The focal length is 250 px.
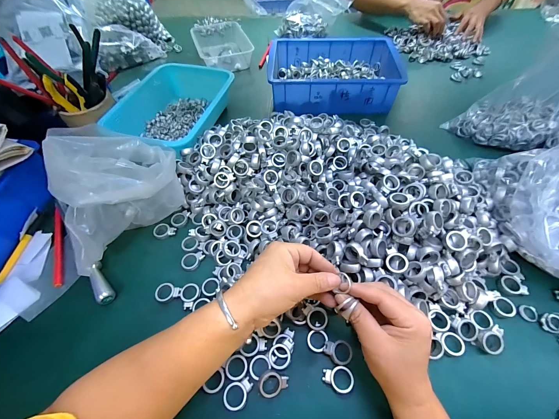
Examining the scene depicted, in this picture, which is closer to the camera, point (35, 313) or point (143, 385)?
point (143, 385)

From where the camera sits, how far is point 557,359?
0.292 metres

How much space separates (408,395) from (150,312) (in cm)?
31.6

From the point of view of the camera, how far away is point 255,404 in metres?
0.275

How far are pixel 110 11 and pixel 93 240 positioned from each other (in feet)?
2.436

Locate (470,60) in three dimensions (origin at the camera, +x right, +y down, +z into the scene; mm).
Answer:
(550, -430, 712)

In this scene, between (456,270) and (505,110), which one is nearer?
(456,270)

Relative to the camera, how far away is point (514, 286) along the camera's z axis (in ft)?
1.124

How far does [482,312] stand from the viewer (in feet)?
1.045

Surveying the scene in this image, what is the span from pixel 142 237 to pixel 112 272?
65 mm

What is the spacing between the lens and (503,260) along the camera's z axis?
355 millimetres

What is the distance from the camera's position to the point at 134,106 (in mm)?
533

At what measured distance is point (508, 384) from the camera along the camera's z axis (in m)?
0.281

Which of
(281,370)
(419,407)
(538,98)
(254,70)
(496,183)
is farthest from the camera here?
(254,70)

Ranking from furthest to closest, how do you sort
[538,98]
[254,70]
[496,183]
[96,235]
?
[254,70], [538,98], [496,183], [96,235]

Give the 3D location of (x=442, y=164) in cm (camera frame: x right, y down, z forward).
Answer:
(25.0, -7.0, 38.0)

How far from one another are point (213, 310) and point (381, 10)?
3.171 ft

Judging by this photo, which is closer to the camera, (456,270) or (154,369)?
(154,369)

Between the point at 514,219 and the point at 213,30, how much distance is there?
0.967 m

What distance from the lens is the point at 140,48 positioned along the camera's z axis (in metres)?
0.719

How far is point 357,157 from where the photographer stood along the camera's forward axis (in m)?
0.446

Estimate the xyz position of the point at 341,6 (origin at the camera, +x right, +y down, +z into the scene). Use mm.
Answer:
(189, -612, 751)

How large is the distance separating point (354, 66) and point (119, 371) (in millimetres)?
751
